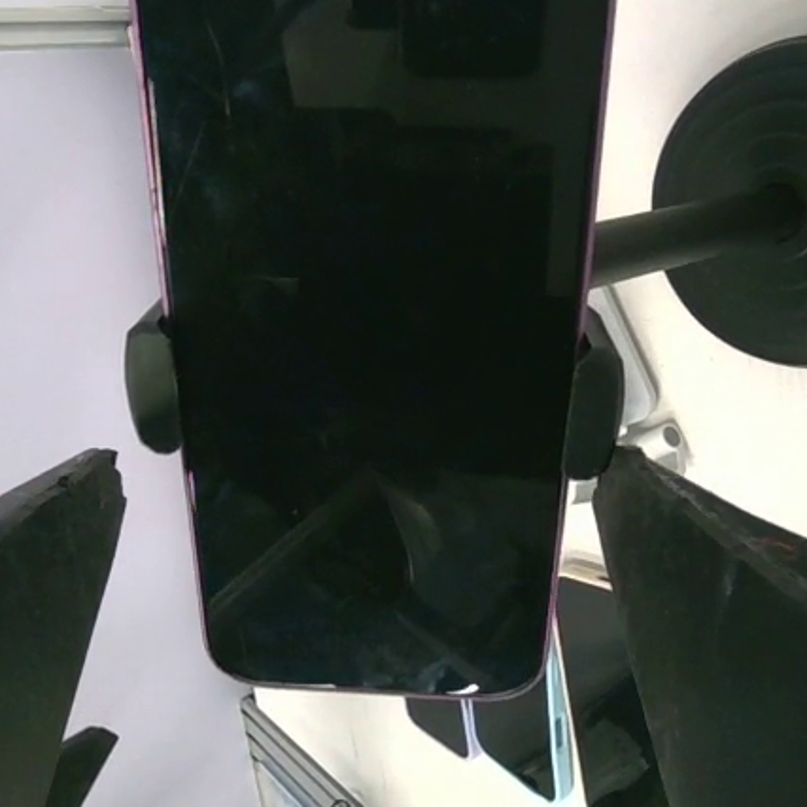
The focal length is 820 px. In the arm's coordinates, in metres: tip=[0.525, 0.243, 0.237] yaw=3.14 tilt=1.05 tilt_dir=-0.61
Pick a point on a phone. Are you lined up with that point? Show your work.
Phone: at (373, 40)
Where the gripper would land if lowered vertically: (364, 457)
Gap right in the image ~ 0.007 m
Gap up in the image ~ 0.071 m
Image right, in the arm's axes = (cos(yaw), sin(yaw)) = (cos(3.14), sin(3.14)) = (-1.000, 0.002)
Image up, in the arm's axes = (-sin(yaw), cos(yaw)) = (-0.002, -1.000)
Move = gap right * image right + gap up * image up = 0.007 * (-1.000, 0.002) + 0.071 * (-0.002, -1.000) = (-0.007, -0.071) m
Goal = tip + move = (0.525, 0.243) + (-0.007, -0.071) = (0.518, 0.172) m
Distance to move = sqrt((-0.007)**2 + (-0.071)**2) = 0.071 m
Lined up (within 0.02 m)? 0.071 >= 0.02, so no
